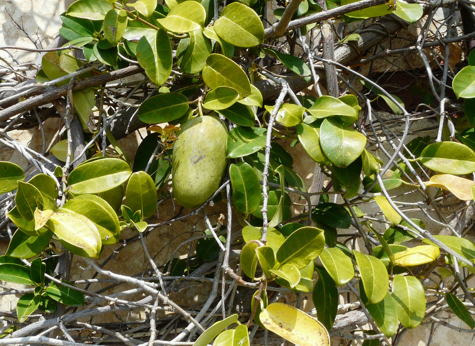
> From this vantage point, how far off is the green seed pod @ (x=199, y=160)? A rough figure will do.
82 cm from the camera.
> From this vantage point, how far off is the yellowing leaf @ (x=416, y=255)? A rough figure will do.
87 cm from the camera.
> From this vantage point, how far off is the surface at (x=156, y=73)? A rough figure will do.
83 cm from the camera.
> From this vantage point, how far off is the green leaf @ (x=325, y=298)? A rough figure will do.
85 cm from the camera.
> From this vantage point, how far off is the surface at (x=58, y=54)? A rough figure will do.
92 cm from the camera.
